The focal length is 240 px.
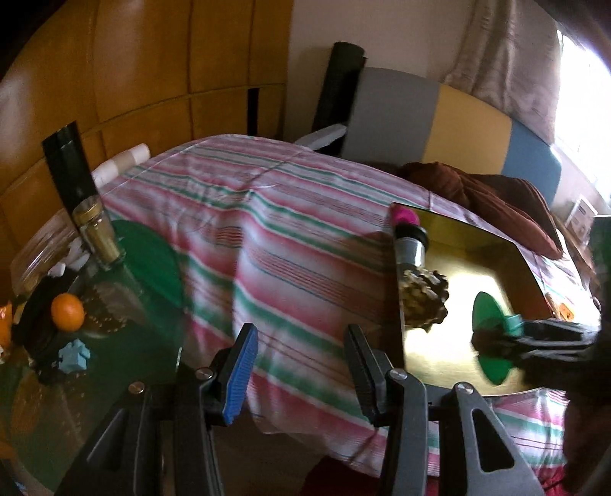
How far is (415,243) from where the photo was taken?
25.9 centimetres

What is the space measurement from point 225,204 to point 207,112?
28.50 inches

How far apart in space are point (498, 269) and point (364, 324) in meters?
0.318

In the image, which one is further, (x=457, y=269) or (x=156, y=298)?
(x=457, y=269)

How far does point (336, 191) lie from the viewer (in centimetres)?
43.9

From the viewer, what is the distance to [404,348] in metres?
0.165

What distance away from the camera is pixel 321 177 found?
1.554ft

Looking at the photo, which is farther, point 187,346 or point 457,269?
point 457,269

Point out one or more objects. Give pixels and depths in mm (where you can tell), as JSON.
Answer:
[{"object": "brown cushion", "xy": [497, 198], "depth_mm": 441}, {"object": "spool", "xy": [487, 313]}, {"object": "tray", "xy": [497, 260], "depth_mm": 328}, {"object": "striped cloth", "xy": [267, 237], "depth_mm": 331}, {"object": "gold-capped bottle", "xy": [97, 237]}, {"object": "glass side table", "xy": [137, 343]}]

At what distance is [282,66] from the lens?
1011 millimetres

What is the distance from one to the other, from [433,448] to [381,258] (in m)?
0.250

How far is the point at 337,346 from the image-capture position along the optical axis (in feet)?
0.718

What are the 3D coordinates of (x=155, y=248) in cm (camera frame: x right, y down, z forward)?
(-21.0, -2.6, 29.4)

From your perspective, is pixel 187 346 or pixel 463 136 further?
pixel 463 136

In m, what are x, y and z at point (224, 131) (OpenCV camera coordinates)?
(-0.356, -0.634, 0.930)

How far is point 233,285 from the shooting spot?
249mm

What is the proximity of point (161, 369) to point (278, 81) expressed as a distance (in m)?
1.484

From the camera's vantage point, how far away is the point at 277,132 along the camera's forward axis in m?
1.313
